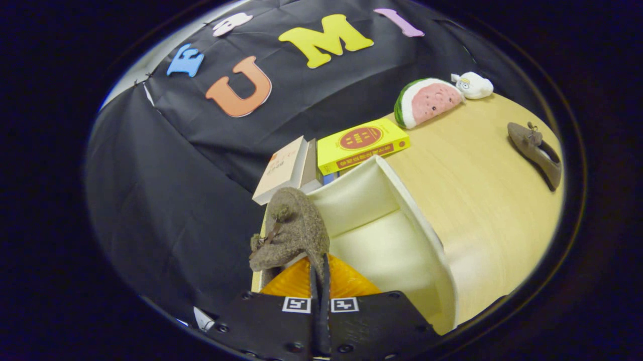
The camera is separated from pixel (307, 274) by 0.104 m.
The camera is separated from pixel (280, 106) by 0.652 m.
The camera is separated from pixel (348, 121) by 0.720 m.
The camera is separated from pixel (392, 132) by 0.423 m.
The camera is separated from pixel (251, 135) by 0.734 m.
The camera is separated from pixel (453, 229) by 0.200 m.
